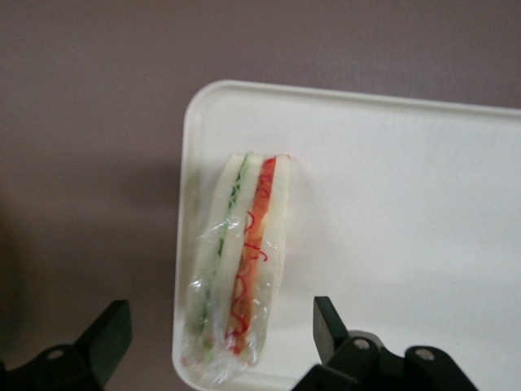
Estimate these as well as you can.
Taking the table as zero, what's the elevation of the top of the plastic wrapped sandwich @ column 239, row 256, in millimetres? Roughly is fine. Approximately 90mm
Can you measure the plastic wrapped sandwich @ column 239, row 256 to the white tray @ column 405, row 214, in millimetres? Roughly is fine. Approximately 142mm
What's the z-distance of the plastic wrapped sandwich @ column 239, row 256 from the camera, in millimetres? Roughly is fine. Approximately 195mm
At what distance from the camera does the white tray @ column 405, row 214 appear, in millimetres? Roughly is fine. Approximately 251mm
